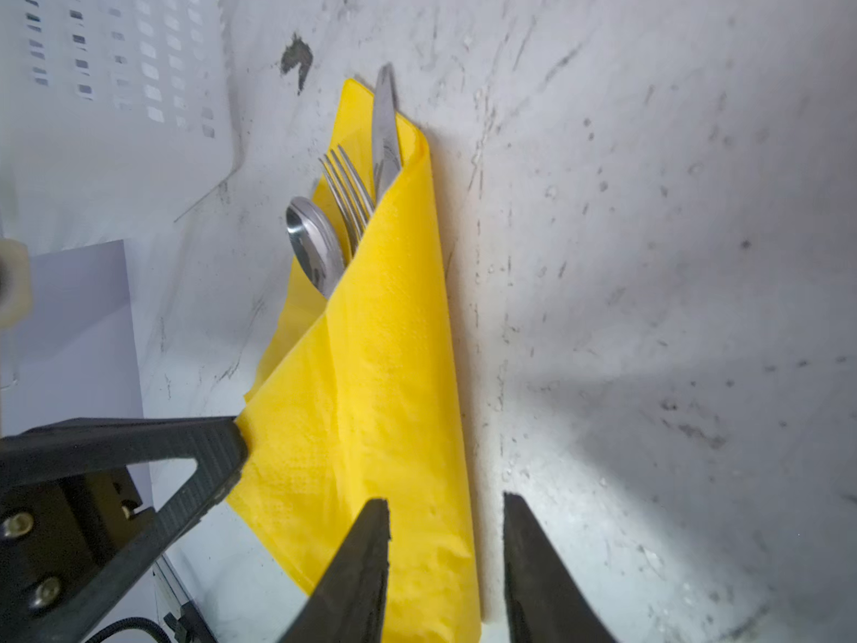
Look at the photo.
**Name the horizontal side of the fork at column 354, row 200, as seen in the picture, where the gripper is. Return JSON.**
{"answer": "right"}

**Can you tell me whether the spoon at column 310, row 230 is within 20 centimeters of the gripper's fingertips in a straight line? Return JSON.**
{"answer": true}

